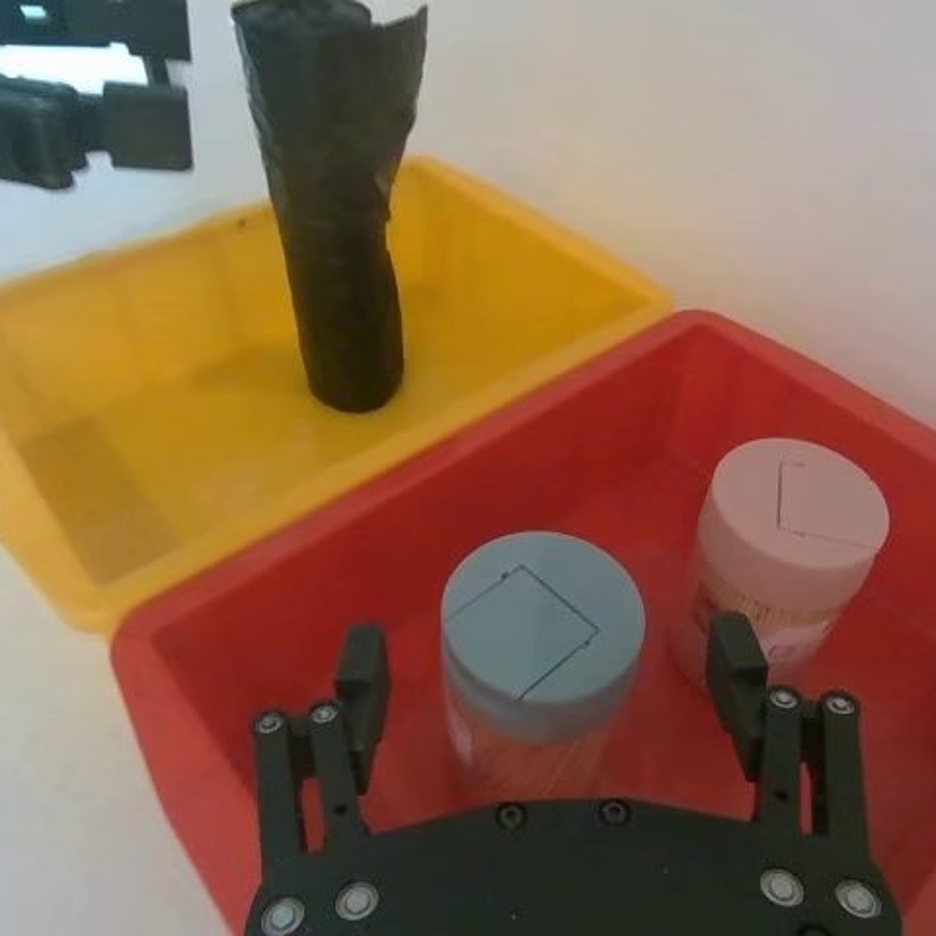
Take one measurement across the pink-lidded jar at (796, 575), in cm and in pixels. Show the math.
Physical size ≈ 4.7 cm
Endpoints: (696, 544), (854, 594)
Apparent size = √((854 - 696)² + (594 - 544)²) = 166 px
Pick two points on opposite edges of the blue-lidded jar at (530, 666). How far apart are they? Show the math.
Physical size ≈ 4.6 cm
Endpoints: (443, 666), (634, 666)
Apparent size = 634 - 443 = 191 px
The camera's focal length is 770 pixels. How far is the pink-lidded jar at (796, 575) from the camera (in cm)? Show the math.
Depth = focal length · physical size / apparent size = 770 · 4.7 / 166 = 21.8 cm
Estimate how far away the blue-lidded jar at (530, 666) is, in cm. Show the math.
Depth = focal length · physical size / apparent size = 770 · 4.6 / 191 = 18.5 cm
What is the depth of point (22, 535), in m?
0.244
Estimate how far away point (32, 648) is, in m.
0.283
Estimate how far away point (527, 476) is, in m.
0.300
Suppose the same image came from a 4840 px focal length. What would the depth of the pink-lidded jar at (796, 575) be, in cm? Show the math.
Depth = focal length · physical size / apparent size = 4840 · 4.7 / 166 = 137.0 cm
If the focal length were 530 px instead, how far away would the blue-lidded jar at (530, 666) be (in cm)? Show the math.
Depth = focal length · physical size / apparent size = 530 · 4.6 / 191 = 12.8 cm
